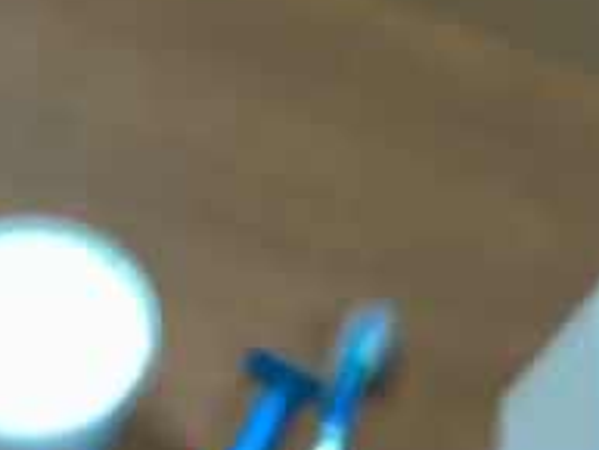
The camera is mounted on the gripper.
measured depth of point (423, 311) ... 0.51 metres
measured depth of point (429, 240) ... 0.54 metres
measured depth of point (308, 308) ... 0.49 metres
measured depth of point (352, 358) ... 0.46 metres
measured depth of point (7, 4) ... 0.56 metres
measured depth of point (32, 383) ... 0.34 metres
